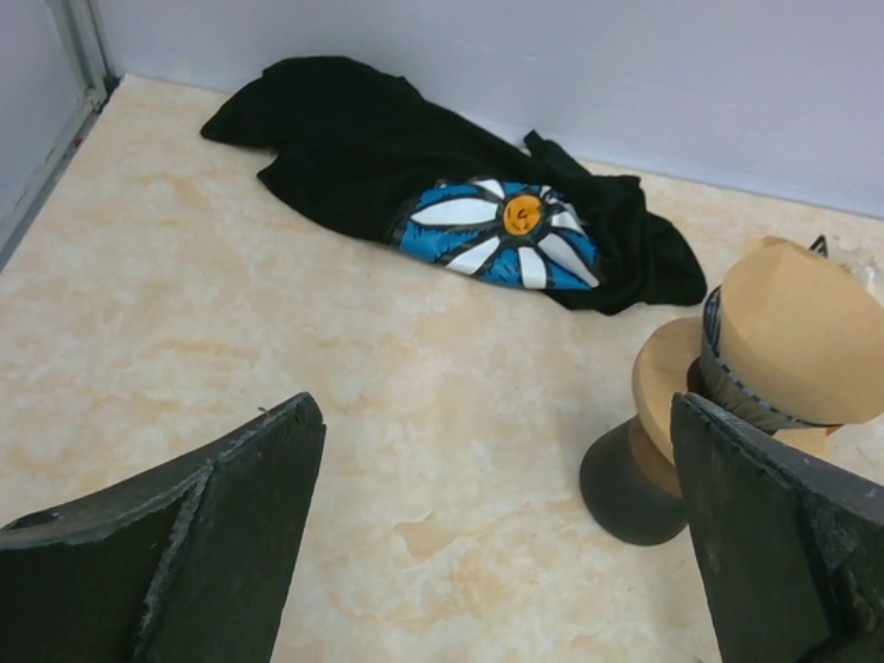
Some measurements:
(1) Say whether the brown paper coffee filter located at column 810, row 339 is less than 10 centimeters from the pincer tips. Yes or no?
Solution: no
